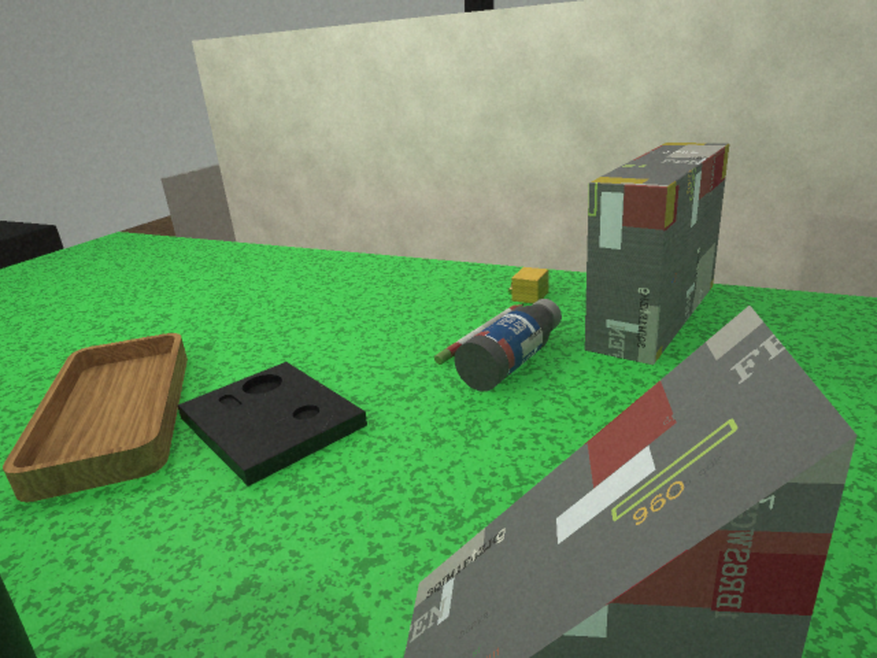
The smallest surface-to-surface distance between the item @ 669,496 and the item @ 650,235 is 238mm.
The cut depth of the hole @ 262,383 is 8mm.
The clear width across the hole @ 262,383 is 32mm.
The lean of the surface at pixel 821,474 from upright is 0°.
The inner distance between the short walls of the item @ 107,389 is 188mm.
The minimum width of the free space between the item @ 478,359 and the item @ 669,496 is 186mm.
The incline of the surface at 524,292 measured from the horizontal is 90°.
